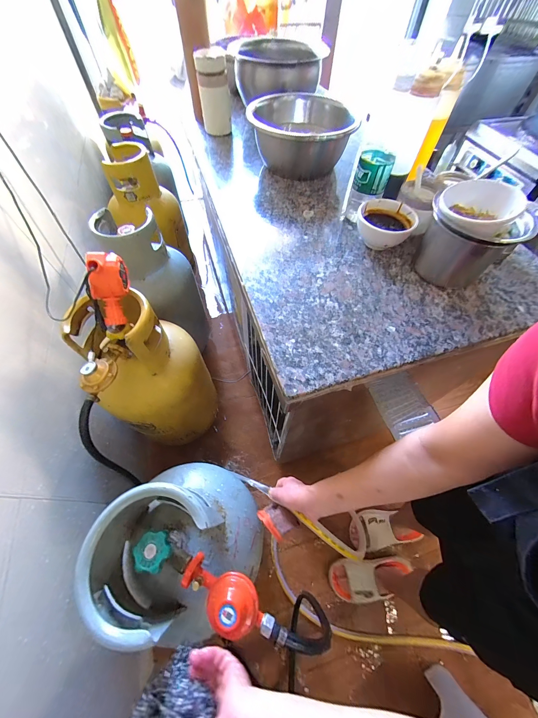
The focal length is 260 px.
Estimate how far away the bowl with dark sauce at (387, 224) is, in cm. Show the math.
Endpoints: (356, 223), (418, 223)
Real size ≈ 12.6 cm
Apparent size = 418 − 356 = 62 px
Distance = focal length × real size ÷ apparent size = 260 × 12.6 ÷ 62 = 52.8 cm
